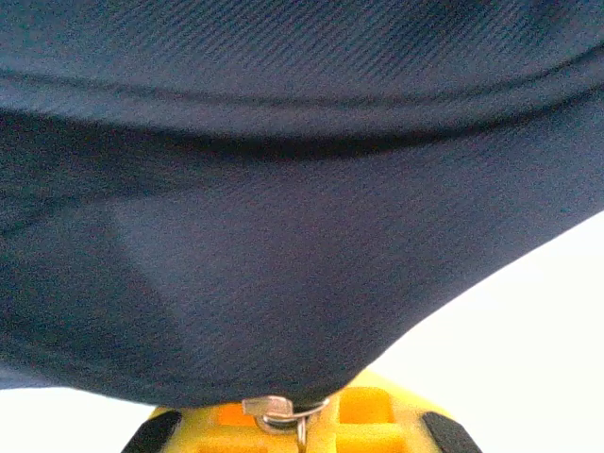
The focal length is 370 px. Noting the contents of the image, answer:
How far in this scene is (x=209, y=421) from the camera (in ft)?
0.203

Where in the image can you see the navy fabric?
[283, 189]

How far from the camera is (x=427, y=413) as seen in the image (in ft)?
0.206

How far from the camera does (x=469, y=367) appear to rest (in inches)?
8.01

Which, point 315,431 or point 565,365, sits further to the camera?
point 565,365

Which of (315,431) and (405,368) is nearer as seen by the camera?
(315,431)

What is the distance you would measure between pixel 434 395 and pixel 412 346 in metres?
0.045

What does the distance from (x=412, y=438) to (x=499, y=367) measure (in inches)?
7.11

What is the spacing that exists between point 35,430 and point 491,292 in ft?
0.841

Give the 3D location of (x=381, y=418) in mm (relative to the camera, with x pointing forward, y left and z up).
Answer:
(70, -15, -36)

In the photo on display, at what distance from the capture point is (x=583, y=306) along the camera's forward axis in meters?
0.186

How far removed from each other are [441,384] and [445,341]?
0.113 ft

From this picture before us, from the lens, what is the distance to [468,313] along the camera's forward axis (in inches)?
7.22

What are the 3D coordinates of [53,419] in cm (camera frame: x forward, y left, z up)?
(20.4, 13.8, -10.5)

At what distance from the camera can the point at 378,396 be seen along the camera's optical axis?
0.230 feet

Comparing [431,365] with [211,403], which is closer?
[211,403]

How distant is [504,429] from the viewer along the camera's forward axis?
235 mm

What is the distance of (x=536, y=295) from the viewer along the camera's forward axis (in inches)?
7.10
